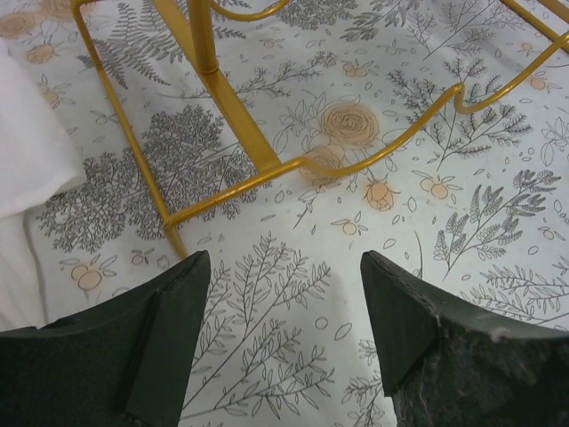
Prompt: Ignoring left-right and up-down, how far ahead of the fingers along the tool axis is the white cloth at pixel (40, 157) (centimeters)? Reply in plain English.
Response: The axial distance from the jaws to the white cloth at pixel (40, 157) is 5.7 centimeters.

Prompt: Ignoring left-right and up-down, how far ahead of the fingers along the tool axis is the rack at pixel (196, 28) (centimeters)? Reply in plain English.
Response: The axial distance from the jaws to the rack at pixel (196, 28) is 8.5 centimeters.

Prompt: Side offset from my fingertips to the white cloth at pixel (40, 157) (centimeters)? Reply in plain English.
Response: Measured left/right from the fingertips, the white cloth at pixel (40, 157) sits 12.8 centimeters left.

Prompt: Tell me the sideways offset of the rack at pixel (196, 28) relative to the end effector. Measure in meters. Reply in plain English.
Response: The horizontal offset in the image from the tool tip to the rack at pixel (196, 28) is 0.041 meters left.

